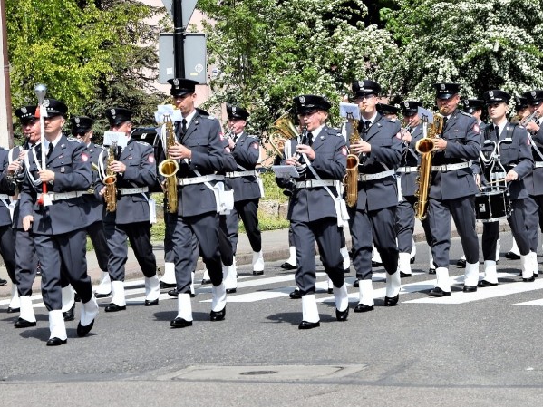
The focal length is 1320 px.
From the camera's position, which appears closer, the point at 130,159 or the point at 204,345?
the point at 204,345

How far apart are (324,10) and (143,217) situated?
74.1ft

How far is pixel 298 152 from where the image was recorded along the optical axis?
11.5 metres

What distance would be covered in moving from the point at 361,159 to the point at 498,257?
5.27 meters

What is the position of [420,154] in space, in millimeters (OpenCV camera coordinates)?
(1597, -526, 14198)

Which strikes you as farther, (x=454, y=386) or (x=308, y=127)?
(x=308, y=127)

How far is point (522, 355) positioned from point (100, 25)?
31968mm

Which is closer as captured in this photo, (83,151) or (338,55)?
(83,151)

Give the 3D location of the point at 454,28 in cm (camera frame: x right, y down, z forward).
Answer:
(446, -426, 3214)

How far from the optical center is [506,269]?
16147 millimetres

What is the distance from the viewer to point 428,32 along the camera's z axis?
33851 mm

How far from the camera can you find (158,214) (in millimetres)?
26335

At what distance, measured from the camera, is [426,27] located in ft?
111

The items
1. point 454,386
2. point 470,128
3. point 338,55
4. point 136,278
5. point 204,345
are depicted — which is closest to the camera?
point 454,386

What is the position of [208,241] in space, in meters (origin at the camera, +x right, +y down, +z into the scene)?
(-0.57, 0.34, 11.95)

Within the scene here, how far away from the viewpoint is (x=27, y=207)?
37.5ft

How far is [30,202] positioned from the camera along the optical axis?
37.5 ft

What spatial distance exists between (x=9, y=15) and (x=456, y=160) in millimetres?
25756

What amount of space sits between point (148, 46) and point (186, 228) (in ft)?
123

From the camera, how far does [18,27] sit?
37560mm

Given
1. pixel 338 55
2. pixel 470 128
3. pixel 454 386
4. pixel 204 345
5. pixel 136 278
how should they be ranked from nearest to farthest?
pixel 454 386
pixel 204 345
pixel 470 128
pixel 136 278
pixel 338 55

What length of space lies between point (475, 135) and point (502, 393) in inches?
218

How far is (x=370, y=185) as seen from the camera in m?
12.5
